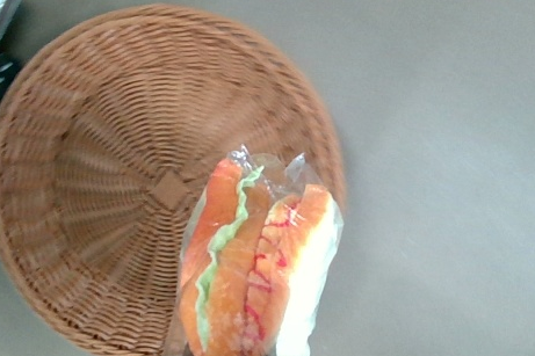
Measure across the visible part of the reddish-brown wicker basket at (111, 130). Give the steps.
Real span ≈ 28.3 cm
Edges: (12, 275), (280, 53)
Apparent span = √((280 - 12)² + (275 - 53)²) = 348 px
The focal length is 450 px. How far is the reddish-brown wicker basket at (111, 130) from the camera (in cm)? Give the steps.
Distance = focal length · real span / apparent span = 450 · 28.3 / 348 = 36.6 cm
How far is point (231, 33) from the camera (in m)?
0.34
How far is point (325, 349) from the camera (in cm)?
42.1
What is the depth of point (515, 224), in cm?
39.7
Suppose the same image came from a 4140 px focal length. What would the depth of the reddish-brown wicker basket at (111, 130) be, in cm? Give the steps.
Distance = focal length · real span / apparent span = 4140 · 28.3 / 348 = 336.7 cm
